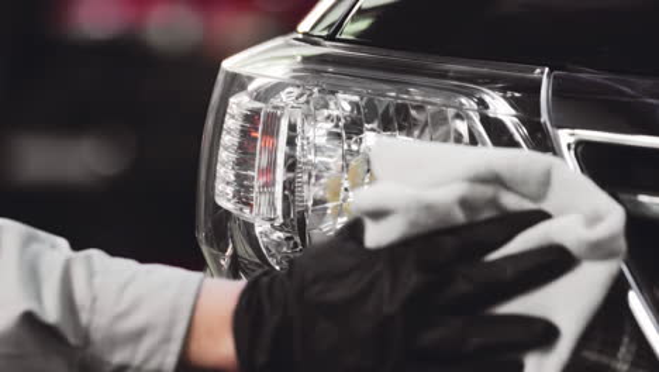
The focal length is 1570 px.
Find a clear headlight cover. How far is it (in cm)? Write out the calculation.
Pixel: (330, 137)
Edges: (200, 188), (544, 69)
Size in the image = √((544 − 200)² + (188 − 69)²) = 364 px
Physical size ≈ 36.0 cm
Distance = focal length × physical size ÷ size in the image = 1570 × 36.0 ÷ 364 = 155.3 cm
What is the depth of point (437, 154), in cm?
136.8
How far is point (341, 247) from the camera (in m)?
1.41
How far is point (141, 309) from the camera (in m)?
1.47
